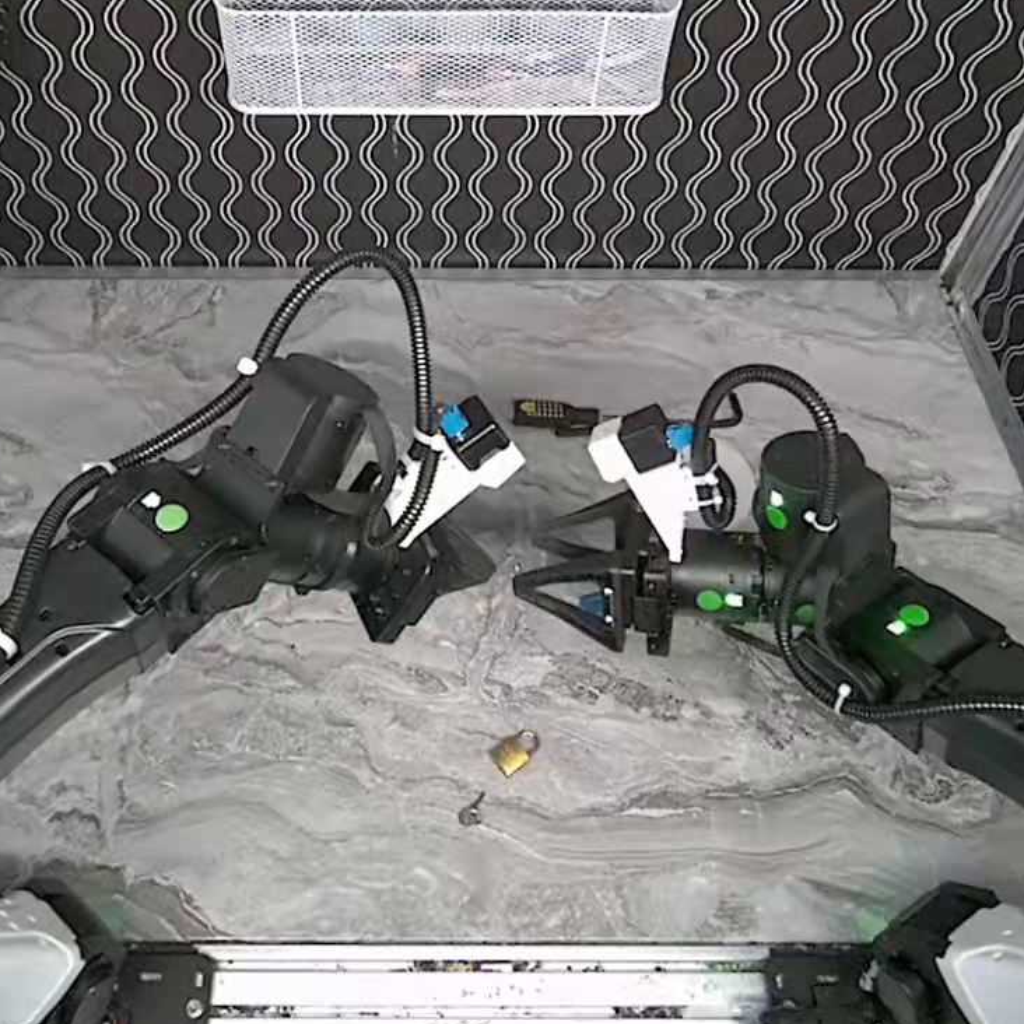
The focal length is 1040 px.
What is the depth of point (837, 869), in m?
0.82
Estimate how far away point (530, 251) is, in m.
1.24
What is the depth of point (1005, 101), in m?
1.07
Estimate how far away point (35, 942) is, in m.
0.61
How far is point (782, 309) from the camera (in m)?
1.19
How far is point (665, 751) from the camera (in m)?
0.88
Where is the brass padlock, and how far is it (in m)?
(512, 754), 0.864 m
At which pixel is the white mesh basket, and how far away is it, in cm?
(410, 24), 129.1 cm
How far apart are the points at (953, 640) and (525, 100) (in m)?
0.56
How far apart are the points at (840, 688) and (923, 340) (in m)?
0.72
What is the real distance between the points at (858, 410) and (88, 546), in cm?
87.5
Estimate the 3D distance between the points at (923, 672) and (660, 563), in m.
0.15
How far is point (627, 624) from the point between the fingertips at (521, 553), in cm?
9.5
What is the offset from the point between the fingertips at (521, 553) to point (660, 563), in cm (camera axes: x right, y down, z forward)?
7.7, -0.6, -7.7
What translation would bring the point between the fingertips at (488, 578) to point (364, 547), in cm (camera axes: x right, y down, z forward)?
-7.9, -3.5, -9.3
